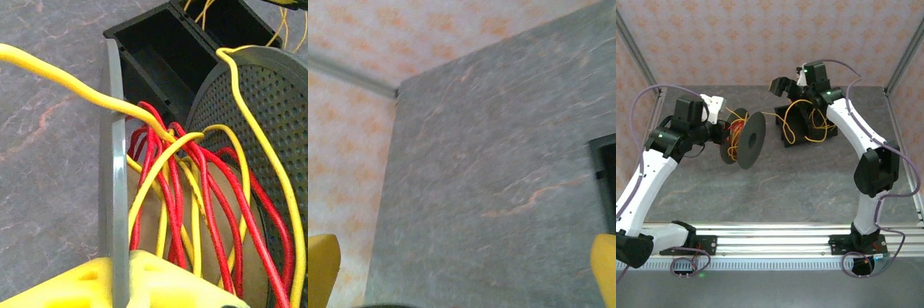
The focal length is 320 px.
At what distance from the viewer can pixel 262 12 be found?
641 mm

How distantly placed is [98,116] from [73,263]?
19.5 centimetres

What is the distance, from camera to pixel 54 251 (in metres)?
0.35

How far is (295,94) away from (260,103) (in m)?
0.02

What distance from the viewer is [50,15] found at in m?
0.48

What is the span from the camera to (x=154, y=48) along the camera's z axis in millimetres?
510

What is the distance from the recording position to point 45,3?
1.578 feet

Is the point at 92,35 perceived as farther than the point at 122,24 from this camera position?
Yes

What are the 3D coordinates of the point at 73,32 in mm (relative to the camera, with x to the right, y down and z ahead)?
(-124, -188, 478)

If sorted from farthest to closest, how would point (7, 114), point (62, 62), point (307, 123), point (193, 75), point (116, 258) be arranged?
point (193, 75) → point (62, 62) → point (7, 114) → point (307, 123) → point (116, 258)

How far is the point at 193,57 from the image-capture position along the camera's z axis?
0.47 m

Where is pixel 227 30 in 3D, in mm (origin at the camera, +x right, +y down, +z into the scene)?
(122, -207, 543)

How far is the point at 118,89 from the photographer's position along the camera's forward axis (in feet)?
0.28

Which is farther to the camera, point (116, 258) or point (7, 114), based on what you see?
point (7, 114)

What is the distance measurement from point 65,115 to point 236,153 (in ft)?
1.06

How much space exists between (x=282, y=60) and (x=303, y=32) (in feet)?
2.04

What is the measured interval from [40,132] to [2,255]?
0.16m

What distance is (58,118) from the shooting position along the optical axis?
1.365 ft

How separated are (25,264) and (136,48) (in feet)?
1.11

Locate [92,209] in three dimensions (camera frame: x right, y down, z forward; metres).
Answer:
(-0.076, 0.068, 0.385)

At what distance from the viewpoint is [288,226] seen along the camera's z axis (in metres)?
0.12

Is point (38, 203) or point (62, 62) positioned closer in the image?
point (38, 203)

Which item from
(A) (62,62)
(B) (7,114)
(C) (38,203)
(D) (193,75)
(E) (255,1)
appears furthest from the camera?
(E) (255,1)
